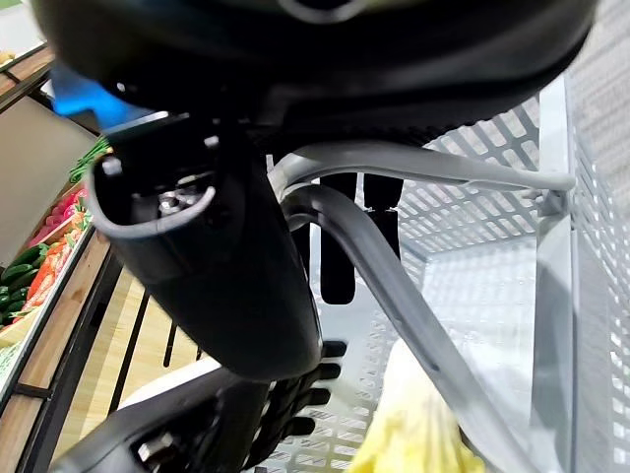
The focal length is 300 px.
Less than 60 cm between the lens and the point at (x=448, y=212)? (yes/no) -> yes
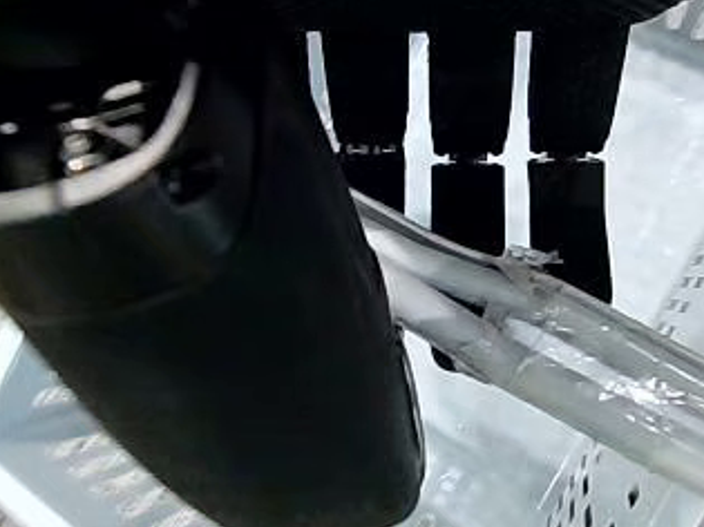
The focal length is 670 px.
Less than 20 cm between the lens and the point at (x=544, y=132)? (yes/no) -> yes
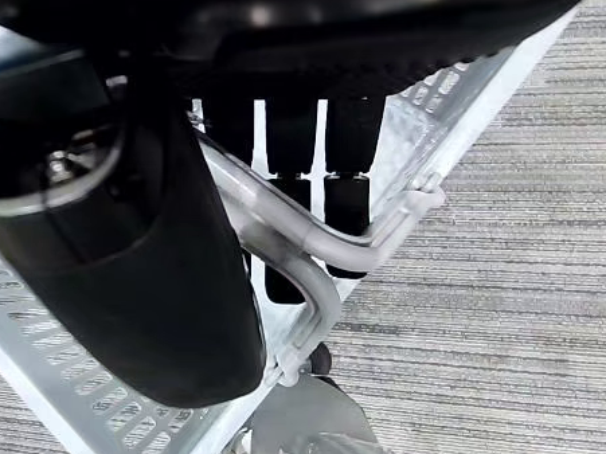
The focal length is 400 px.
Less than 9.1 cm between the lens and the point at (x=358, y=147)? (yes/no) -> no
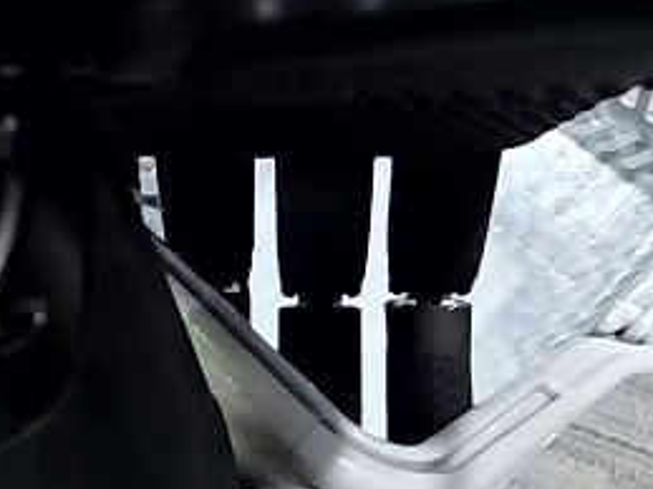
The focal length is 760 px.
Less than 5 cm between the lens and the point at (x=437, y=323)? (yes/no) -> no
